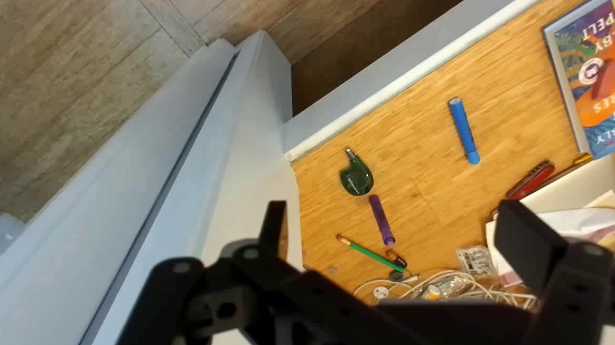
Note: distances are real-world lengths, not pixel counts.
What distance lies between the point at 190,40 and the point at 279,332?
1.289 metres

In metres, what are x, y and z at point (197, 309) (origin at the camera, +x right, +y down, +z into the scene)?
(-0.029, 0.037, 0.105)

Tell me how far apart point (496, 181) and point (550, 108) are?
0.463 ft

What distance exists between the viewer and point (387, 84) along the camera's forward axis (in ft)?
1.883

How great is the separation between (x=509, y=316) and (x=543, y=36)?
0.583 meters

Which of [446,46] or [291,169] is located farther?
[291,169]

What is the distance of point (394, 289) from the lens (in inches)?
30.13

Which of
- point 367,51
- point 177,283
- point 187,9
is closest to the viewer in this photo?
point 177,283

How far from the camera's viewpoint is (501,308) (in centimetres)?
9.4

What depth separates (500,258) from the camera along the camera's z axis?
0.698m

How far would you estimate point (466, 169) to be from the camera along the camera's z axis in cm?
64.1

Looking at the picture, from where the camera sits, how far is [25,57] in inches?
49.08

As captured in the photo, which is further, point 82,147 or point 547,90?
point 82,147

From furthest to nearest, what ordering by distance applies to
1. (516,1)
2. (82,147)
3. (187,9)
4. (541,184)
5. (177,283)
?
(82,147)
(187,9)
(541,184)
(516,1)
(177,283)

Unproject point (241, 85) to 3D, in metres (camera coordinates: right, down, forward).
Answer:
(-0.105, -0.139, 0.623)

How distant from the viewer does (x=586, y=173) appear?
63.8 centimetres

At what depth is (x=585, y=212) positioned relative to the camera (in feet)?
2.149

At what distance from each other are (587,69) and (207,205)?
54.4 centimetres

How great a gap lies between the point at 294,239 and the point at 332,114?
0.226 meters

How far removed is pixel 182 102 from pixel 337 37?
724mm

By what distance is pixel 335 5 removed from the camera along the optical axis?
3.997ft

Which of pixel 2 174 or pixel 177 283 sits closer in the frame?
pixel 177 283

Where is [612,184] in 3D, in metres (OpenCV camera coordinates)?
(0.520, 0.020, 0.648)
